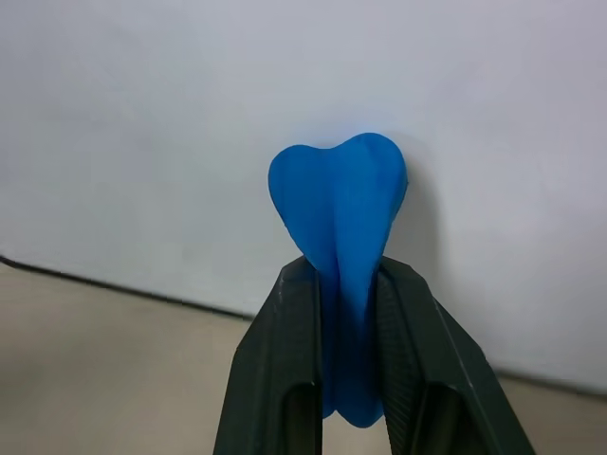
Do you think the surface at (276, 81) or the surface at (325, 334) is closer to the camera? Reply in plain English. The surface at (325, 334), it seems.
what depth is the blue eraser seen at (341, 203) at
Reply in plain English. 9.0 cm or so.
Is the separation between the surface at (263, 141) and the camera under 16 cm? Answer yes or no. Yes
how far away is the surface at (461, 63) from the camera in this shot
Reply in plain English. I'd say 9.4 cm.
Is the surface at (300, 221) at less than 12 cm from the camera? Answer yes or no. Yes
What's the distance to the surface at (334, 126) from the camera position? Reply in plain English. Maybe 11.0 cm.
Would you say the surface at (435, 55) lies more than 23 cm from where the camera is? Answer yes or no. No
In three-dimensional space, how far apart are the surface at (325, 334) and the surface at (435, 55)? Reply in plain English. That's roughly 7.4 cm.
